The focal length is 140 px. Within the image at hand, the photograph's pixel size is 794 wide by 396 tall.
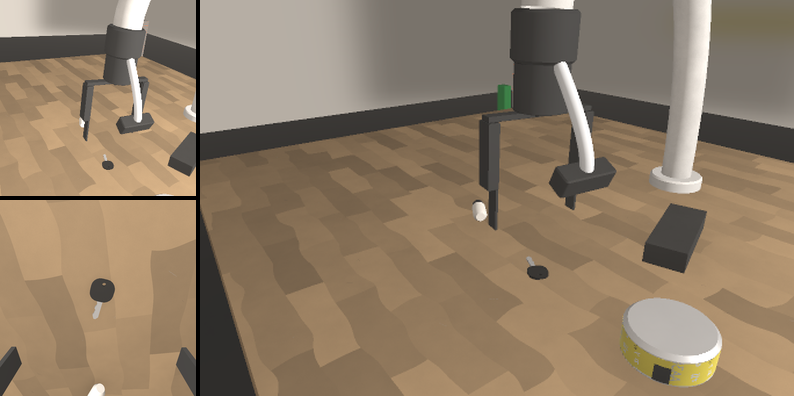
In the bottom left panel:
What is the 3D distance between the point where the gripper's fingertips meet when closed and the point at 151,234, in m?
0.111

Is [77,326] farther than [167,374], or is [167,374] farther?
[167,374]

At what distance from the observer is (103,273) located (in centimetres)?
13.7

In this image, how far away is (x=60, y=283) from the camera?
14.2cm

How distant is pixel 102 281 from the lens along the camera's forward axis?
0.137 meters

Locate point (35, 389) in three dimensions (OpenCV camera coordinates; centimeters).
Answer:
(-10.3, 15.1, 22.1)

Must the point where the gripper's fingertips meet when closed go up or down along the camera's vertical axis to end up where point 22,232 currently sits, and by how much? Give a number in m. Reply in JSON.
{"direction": "up", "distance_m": 0.098}

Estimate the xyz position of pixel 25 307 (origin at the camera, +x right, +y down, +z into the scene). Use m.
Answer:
(-0.083, 0.011, 0.154)

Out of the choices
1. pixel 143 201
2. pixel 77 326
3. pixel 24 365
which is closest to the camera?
pixel 143 201

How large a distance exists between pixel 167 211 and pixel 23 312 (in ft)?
0.576

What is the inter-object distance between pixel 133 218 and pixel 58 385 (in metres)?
0.250

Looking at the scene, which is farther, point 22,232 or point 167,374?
point 167,374

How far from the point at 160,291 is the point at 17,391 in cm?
27.0

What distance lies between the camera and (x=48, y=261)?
0.132 meters

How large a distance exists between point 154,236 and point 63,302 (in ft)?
0.368

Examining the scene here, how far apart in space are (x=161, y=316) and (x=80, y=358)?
0.401 ft

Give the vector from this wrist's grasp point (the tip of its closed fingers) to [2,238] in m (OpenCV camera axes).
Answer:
(-0.087, -0.093, 0.030)

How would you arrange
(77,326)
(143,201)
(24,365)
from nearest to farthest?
(143,201)
(77,326)
(24,365)

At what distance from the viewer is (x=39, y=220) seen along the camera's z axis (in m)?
0.117

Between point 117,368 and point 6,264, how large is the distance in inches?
7.61

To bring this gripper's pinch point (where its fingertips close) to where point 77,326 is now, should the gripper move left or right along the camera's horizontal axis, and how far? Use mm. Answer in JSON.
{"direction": "left", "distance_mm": 25}

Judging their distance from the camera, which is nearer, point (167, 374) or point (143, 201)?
point (143, 201)

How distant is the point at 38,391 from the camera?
0.224 meters

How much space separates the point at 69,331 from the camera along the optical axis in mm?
169

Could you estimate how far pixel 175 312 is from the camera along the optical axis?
157 mm

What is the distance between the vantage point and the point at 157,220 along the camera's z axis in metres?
0.117

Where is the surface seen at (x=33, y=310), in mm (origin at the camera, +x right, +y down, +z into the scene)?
(-74, 15, 156)
